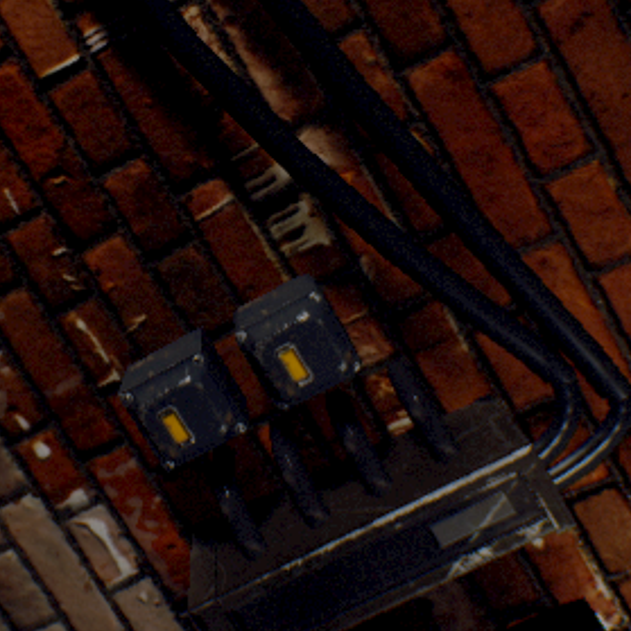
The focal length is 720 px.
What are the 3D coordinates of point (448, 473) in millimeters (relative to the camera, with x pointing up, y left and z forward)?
(-201, -167, 1109)

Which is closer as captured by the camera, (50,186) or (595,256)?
(50,186)

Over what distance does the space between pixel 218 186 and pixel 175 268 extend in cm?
15

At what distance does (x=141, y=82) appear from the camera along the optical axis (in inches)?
39.8

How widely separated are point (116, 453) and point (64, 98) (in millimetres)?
594

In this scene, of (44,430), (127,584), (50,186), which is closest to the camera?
(50,186)

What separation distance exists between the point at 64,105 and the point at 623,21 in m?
0.78

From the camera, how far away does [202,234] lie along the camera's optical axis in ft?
3.62

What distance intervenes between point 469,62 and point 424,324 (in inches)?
15.6

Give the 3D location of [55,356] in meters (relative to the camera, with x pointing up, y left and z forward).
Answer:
(-0.07, 0.43, 1.16)

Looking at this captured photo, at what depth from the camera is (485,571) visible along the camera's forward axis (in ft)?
4.41

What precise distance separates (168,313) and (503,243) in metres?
0.50

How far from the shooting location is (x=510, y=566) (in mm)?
1339

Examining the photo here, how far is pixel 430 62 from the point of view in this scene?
1.02 m

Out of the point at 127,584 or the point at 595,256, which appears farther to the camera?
the point at 127,584

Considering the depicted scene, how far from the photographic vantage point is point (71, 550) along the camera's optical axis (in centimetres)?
129

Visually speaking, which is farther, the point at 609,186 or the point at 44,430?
the point at 44,430

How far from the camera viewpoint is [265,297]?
3.70 feet

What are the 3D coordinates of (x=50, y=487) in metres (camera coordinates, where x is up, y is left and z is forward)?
(-0.29, 0.45, 1.24)

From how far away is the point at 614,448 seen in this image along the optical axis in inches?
49.5

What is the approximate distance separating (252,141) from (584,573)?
2.81ft

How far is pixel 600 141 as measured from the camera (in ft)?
3.46

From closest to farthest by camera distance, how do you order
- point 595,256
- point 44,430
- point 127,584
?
point 595,256 → point 44,430 → point 127,584
